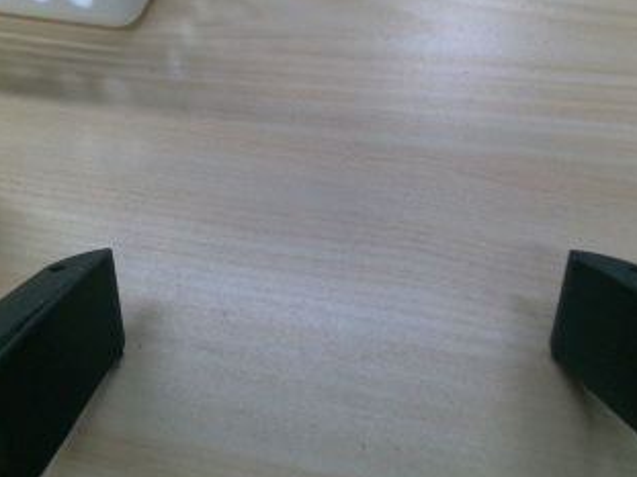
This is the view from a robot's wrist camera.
point (369, 62) depth value:
13.9cm
extra camera distance point (211, 35) compared to point (76, 285):
7.2cm
point (64, 457)/point (459, 109) farther from lens:
point (459, 109)
further back: point (451, 35) or point (558, 205):
point (451, 35)
3D dist point (558, 205) to point (459, 109):
3.8cm
point (76, 285)–point (211, 35) distance:
10.2cm
